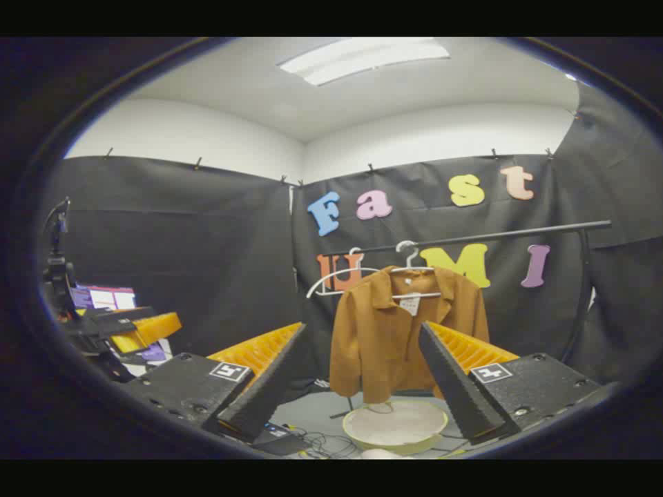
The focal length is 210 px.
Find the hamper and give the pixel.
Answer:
(394, 425)

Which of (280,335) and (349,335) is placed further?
(349,335)

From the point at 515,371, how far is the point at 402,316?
0.514m

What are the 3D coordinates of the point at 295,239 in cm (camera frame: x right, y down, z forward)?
(-24.9, -7.4, 141.7)

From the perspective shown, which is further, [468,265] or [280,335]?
[468,265]

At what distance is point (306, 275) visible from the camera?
1358mm

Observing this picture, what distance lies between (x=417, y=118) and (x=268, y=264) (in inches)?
65.08

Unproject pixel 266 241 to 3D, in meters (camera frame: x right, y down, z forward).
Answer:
(-0.409, -0.052, 1.259)

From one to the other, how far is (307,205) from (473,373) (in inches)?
57.22

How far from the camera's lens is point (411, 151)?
1.213m

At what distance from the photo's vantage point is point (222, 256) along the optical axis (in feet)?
3.727

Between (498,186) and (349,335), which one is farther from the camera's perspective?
(498,186)

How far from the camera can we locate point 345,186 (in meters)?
1.292

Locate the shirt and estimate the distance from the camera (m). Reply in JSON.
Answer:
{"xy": [391, 331], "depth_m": 0.532}

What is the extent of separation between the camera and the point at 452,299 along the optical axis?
1.559 feet

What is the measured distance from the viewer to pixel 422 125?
3.900ft

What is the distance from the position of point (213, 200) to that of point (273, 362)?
1315 millimetres

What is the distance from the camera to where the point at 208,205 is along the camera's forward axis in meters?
1.092

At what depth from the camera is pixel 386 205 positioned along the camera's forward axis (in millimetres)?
1132
